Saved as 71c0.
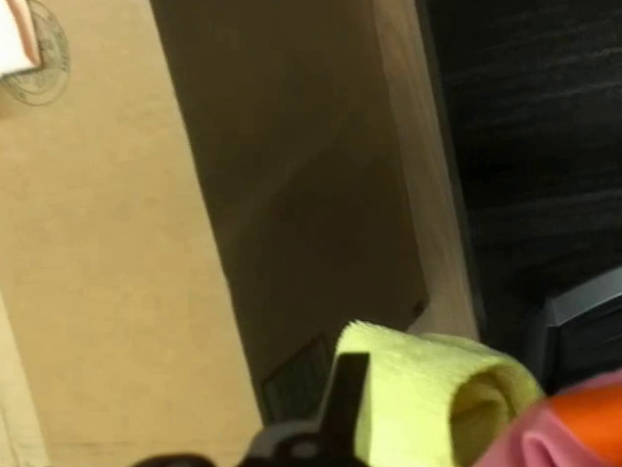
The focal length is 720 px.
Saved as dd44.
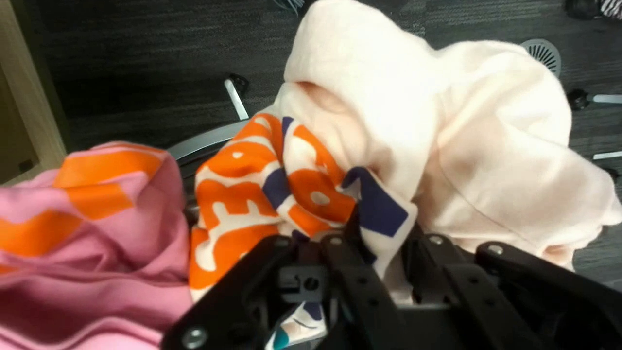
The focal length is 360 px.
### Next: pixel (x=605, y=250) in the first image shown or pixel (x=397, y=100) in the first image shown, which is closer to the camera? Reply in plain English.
Between pixel (x=605, y=250) in the first image shown and pixel (x=397, y=100) in the first image shown, the one closer to the camera is pixel (x=397, y=100) in the first image shown.

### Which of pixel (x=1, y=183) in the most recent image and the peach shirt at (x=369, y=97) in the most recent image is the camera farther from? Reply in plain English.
Measured from the camera, the farther of pixel (x=1, y=183) in the most recent image and the peach shirt at (x=369, y=97) in the most recent image is pixel (x=1, y=183) in the most recent image.

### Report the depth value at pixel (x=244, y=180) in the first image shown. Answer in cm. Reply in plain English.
Pixel (x=244, y=180) in the first image shown lies at roughly 38.8 cm from the camera.

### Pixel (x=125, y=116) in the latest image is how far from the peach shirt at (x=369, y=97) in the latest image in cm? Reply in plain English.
The real-world distance between the peach shirt at (x=369, y=97) in the latest image and pixel (x=125, y=116) in the latest image is approximately 122.3 cm.

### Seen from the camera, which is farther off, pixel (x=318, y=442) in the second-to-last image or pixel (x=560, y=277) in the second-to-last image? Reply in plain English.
Between pixel (x=318, y=442) in the second-to-last image and pixel (x=560, y=277) in the second-to-last image, the one lying at greater depth is pixel (x=560, y=277) in the second-to-last image.

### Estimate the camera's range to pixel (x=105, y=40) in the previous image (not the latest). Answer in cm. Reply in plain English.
Pixel (x=105, y=40) in the previous image (not the latest) lies at roughly 35.9 cm from the camera.

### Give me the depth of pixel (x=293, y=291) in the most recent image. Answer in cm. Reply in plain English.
From where the picture was taken, pixel (x=293, y=291) in the most recent image is about 10.6 cm away.

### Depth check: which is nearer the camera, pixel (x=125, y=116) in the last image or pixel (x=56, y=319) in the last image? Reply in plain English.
Between pixel (x=125, y=116) in the last image and pixel (x=56, y=319) in the last image, the one more in the foreground is pixel (x=56, y=319) in the last image.

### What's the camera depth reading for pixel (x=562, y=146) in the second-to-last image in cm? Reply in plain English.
Pixel (x=562, y=146) in the second-to-last image appears at a camera distance of 121.6 cm.

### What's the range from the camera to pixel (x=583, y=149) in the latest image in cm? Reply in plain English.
The depth of pixel (x=583, y=149) in the latest image is 141.2 cm.

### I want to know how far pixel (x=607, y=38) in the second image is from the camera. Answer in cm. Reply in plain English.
Pixel (x=607, y=38) in the second image has a depth from the camera of 126.8 cm.

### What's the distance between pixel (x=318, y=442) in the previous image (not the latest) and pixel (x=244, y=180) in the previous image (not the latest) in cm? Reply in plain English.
The distance separating pixel (x=318, y=442) in the previous image (not the latest) and pixel (x=244, y=180) in the previous image (not the latest) is roughly 28.1 cm.

